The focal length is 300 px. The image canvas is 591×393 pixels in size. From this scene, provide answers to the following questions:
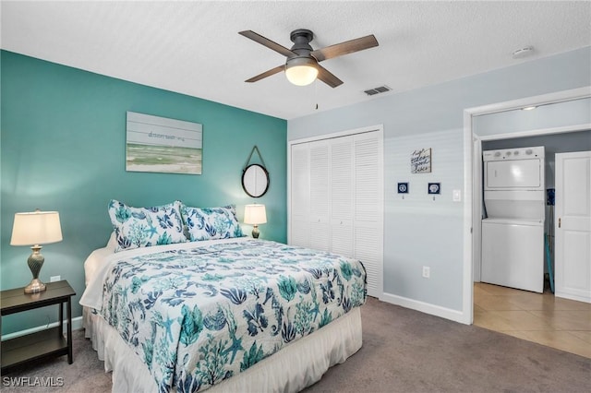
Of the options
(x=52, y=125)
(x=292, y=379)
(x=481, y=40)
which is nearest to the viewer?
(x=292, y=379)

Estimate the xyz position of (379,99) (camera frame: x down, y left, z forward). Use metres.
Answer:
(-1.21, -1.05, 3.67)

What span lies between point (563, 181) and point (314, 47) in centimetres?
363

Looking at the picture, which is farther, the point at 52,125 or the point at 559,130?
the point at 559,130

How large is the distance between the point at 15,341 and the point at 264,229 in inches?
111

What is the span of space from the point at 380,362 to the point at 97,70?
11.9 ft

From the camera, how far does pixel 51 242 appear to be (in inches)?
87.7

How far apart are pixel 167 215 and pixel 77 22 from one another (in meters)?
1.69

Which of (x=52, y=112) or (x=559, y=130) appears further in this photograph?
(x=559, y=130)

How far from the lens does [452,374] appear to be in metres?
2.11

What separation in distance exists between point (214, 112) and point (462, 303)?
3.63 m

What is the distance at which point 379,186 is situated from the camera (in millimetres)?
3678

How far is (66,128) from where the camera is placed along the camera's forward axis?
2768 millimetres

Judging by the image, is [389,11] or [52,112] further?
[52,112]

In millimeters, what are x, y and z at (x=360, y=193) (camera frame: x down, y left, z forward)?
(-42, -854, 3883)

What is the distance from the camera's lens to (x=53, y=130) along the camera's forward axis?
2695 millimetres

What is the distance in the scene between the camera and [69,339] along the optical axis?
219 cm

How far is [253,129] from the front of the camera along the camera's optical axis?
4344 millimetres

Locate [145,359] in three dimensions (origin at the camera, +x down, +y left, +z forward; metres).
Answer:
(0.87, 0.80, 1.58)

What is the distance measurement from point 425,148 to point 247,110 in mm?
2436

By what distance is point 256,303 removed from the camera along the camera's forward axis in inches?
66.2

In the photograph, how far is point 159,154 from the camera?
3.37 meters

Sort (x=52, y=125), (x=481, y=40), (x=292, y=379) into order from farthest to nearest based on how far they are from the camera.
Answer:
(x=52, y=125)
(x=481, y=40)
(x=292, y=379)
